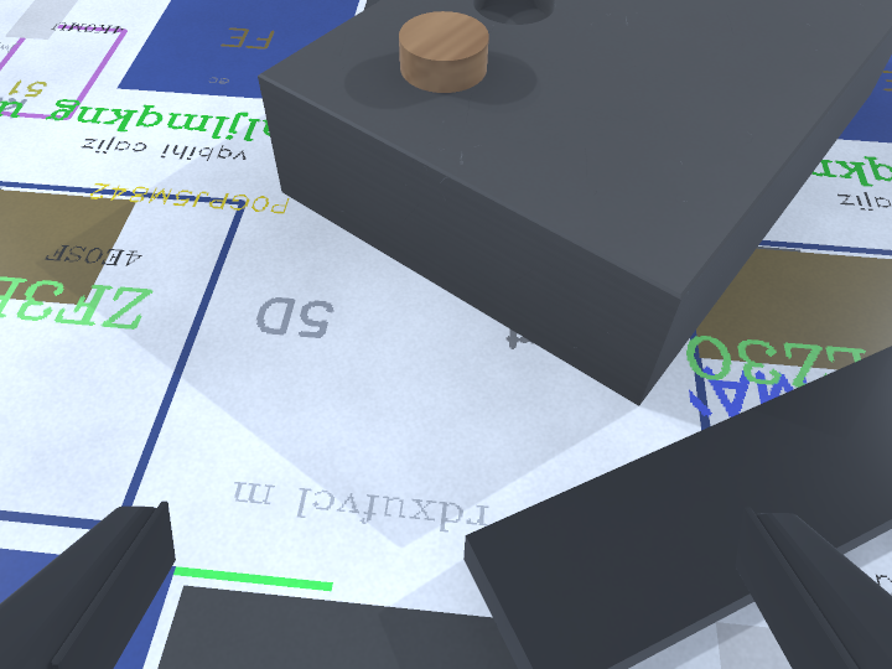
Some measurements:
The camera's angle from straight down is 38°.
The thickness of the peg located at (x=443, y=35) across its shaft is 17 mm.
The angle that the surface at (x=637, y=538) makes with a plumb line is 90°.
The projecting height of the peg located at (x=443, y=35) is 7 mm.
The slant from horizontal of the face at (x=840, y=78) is 1°.
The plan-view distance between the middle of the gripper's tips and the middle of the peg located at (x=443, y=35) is 96 mm.
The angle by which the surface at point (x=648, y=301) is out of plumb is 0°.
